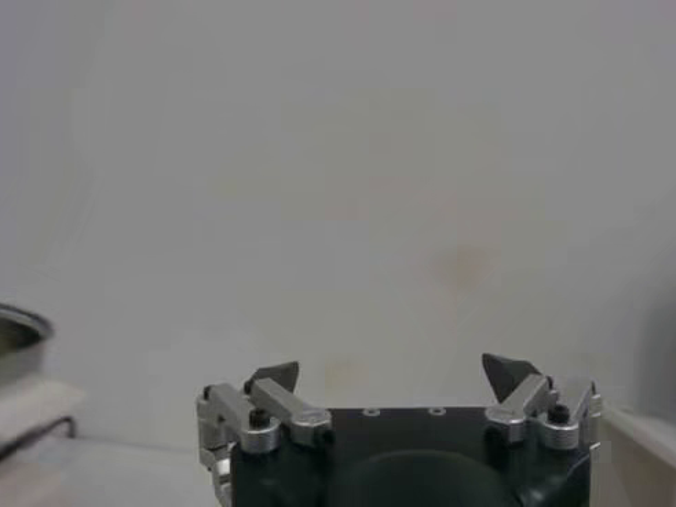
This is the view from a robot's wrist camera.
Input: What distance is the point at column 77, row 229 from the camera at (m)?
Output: 0.667 metres.
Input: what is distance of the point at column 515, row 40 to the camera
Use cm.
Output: 66.0 centimetres.
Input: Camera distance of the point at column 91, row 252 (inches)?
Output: 26.2 inches.
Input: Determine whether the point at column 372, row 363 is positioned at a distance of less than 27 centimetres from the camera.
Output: Nope.
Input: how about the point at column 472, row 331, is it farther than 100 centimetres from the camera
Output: Nope.
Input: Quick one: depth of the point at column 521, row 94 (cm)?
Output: 65.7 centimetres.
